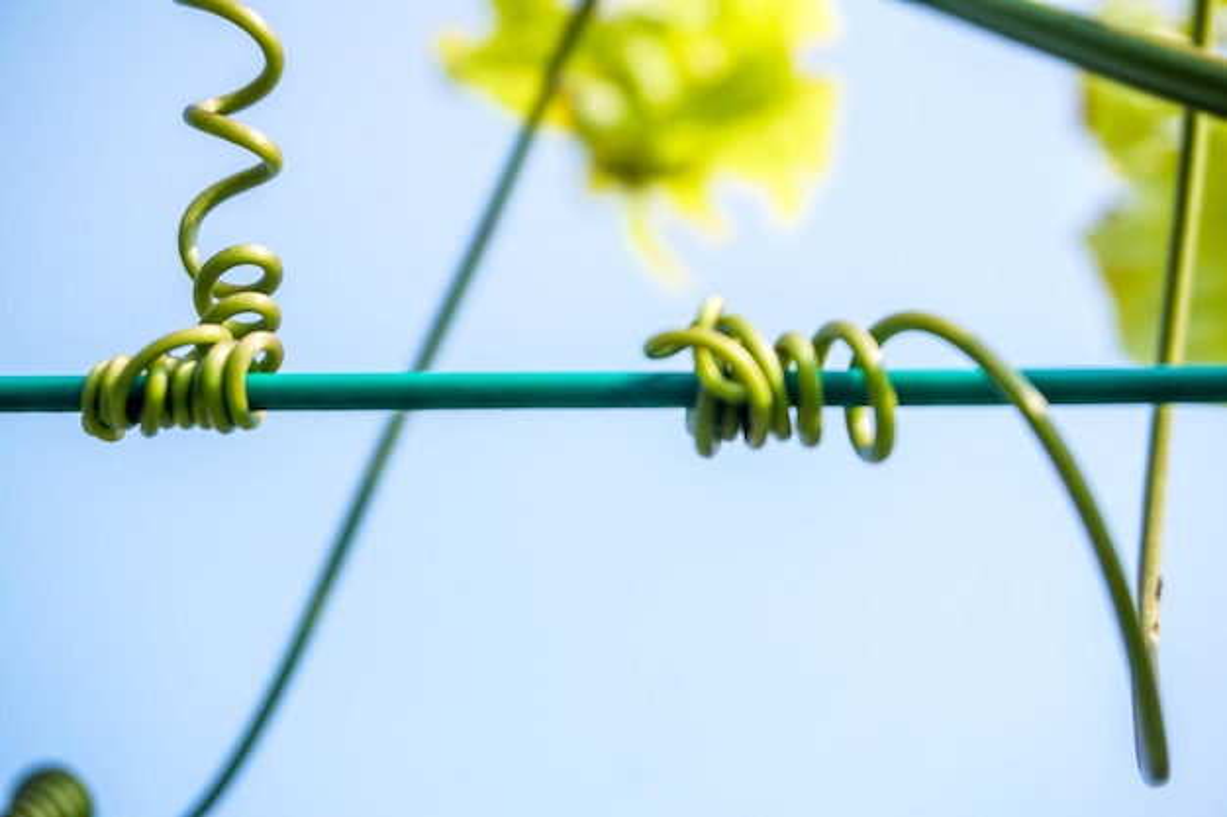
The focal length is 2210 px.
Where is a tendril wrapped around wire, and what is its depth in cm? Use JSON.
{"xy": [767, 410], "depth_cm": 17.4}
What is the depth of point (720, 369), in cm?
17.7
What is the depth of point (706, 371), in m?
0.17
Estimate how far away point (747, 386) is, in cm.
17.4
